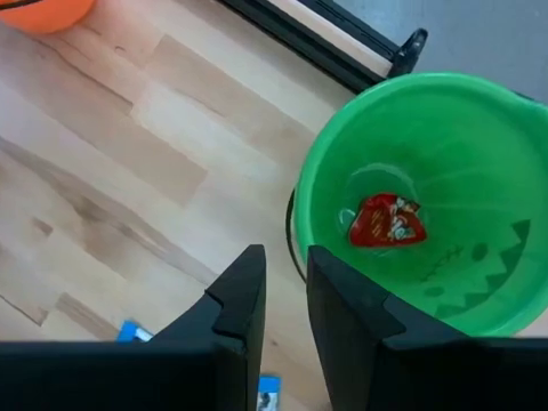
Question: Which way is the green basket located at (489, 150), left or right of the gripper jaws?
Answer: right

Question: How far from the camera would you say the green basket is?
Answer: 25.6 centimeters

